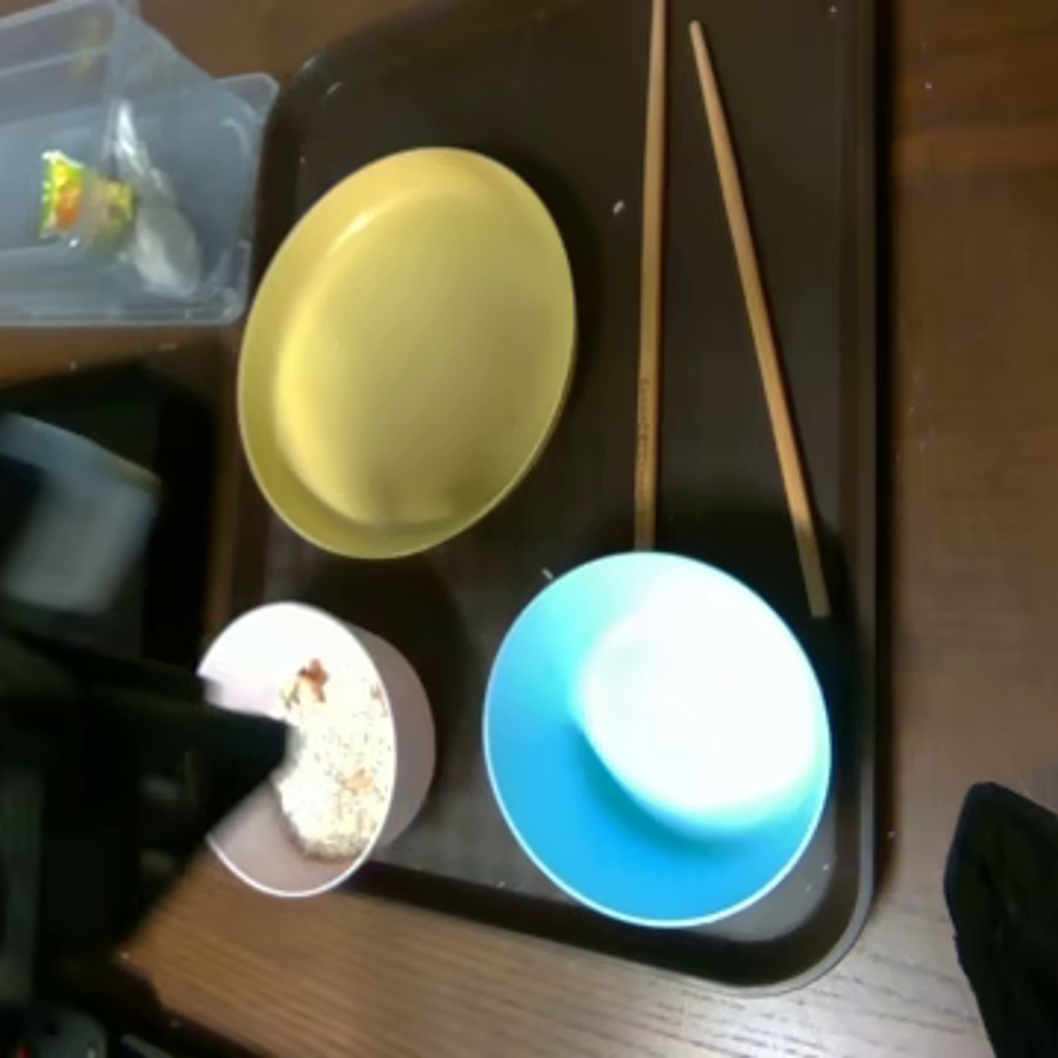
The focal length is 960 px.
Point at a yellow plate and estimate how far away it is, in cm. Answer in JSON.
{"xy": [404, 362], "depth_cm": 44.1}
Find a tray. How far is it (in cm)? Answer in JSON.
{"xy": [504, 77], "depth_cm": 42.9}
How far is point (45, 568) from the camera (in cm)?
23.0
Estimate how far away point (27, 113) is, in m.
0.592
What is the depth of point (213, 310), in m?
0.514
